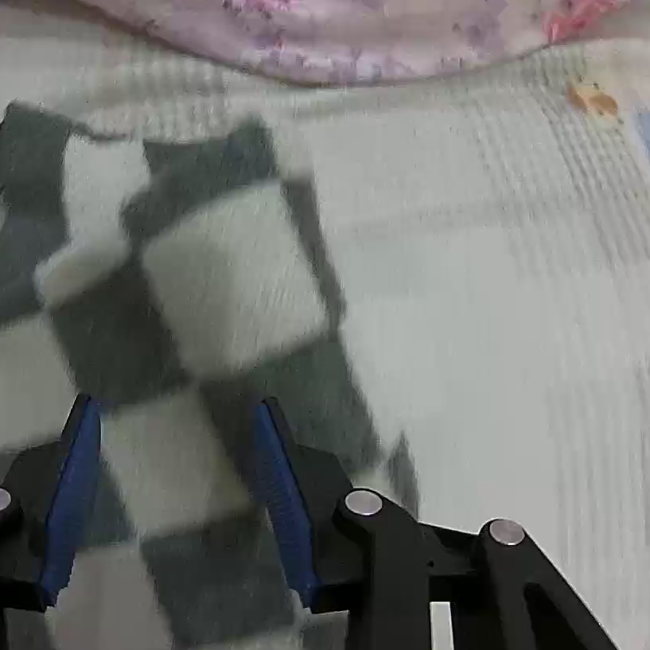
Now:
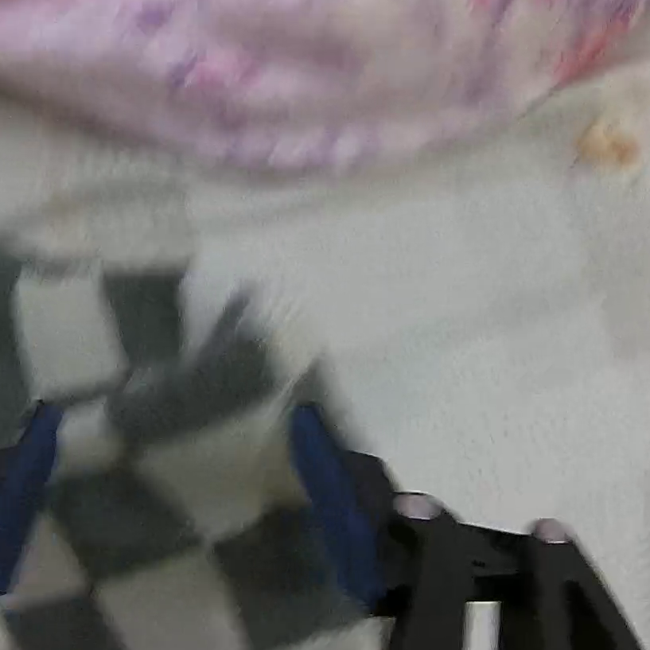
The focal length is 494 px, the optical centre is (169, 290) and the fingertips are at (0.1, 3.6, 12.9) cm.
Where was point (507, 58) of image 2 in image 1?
[504, 10]
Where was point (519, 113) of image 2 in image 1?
[514, 58]
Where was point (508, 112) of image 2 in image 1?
[504, 55]
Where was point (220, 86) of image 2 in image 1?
[266, 3]
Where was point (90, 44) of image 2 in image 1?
out of view
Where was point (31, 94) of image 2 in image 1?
[94, 1]
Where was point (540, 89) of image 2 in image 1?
[532, 42]
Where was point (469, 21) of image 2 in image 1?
out of view
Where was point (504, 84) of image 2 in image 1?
[501, 32]
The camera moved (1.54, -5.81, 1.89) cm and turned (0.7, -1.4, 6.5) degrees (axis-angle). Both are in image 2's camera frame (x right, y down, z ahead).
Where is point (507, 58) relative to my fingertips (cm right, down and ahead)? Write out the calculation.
Same point in image 1: (504, 10)
Lens distortion: too large to triangulate
Estimated depth ≈ 14.3 cm
Right of the camera ≈ 13.2 cm
Down from the camera ≈ -9.0 cm
Offset = (right, down, depth) - fingertips = (13.2, -9.0, 14.3) - (0.1, 3.6, 12.9) = (13.1, -12.6, 1.4) cm
If I closed now, would that point be between the fingertips? no
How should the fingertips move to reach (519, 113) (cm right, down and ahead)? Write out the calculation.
Same point in image 1: (514, 58)
Lens distortion: too large to triangulate
Estimated depth ≈ 16.1 cm
Right of the camera ≈ 14.9 cm
Down from the camera ≈ -7.5 cm
Offset = (right, down, depth) - fingertips = (14.9, -7.5, 16.1) - (0.1, 3.6, 12.9) = (14.8, -11.1, 3.2) cm
If I closed now, would that point be between the fingertips? no
